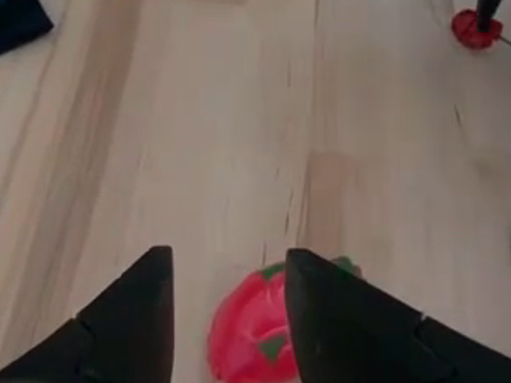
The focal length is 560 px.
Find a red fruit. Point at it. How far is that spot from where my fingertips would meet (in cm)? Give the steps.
Where the fingertips would meet: at (231, 278), depth ~ 11.0 cm
Red fruit: at (477, 40), depth ~ 34.7 cm
Ahead = object depth - fingertip depth = 34.7 - 11.0 = 23.7 cm
Right of the fingertips ~ 17.8 cm
Down from the fingertips ~ -10.8 cm
Distance = sqrt(ahead**2 + right**2 + down**2) = sqrt(23.7**2 + 17.8**2 + (-10.8)**2) = 31.5 cm
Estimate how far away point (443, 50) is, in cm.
35.3
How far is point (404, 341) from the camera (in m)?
0.068
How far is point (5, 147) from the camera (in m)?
0.310
